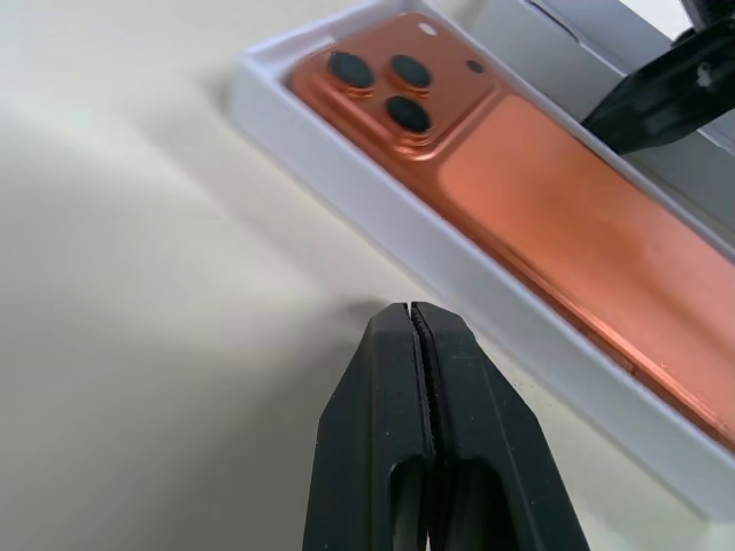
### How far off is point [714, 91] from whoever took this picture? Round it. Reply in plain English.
From the viewpoint of this photo, point [714, 91] is 16 cm away.

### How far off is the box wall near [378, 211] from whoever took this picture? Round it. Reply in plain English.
From the viewpoint of this photo, the box wall near [378, 211] is 11 cm away.

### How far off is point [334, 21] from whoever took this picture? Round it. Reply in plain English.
From the viewpoint of this photo, point [334, 21] is 12 cm away.

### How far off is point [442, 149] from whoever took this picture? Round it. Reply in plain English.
From the viewpoint of this photo, point [442, 149] is 12 cm away.

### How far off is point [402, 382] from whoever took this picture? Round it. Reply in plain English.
From the viewpoint of this photo, point [402, 382] is 6 cm away.

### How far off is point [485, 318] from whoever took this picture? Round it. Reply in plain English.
From the viewpoint of this photo, point [485, 318] is 11 cm away.

